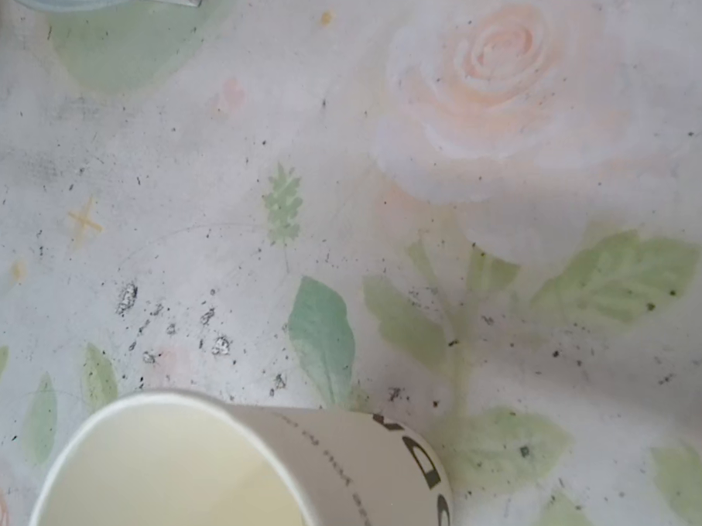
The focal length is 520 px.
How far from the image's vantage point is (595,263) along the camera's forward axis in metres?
0.171

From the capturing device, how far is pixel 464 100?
20.2cm

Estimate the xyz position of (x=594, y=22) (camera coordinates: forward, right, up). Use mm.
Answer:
(182, 87, 80)

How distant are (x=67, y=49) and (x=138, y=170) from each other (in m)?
0.110

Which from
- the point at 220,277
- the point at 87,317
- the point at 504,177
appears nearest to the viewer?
the point at 504,177

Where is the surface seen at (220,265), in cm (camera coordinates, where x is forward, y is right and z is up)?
(25.0, -6.1, -0.2)

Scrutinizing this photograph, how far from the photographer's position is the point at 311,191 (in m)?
0.231

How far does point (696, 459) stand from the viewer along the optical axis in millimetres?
150

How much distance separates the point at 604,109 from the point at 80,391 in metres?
0.280

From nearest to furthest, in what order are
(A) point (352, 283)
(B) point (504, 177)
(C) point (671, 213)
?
(C) point (671, 213)
(B) point (504, 177)
(A) point (352, 283)

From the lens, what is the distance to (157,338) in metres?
0.264

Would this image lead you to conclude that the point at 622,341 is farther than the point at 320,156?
No

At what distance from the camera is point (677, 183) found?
0.533 feet

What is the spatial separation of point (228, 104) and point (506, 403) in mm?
185

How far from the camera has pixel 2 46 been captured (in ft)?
1.218

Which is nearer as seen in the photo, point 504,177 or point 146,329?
point 504,177

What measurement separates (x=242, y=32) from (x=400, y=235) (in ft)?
0.441

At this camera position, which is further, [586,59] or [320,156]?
[320,156]

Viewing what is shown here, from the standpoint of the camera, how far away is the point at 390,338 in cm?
20.4

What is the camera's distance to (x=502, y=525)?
0.572ft

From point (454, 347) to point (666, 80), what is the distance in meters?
0.111

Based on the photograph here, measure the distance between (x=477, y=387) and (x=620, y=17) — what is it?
0.131m

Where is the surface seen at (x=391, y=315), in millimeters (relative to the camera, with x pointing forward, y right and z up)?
(204, 16, -20)
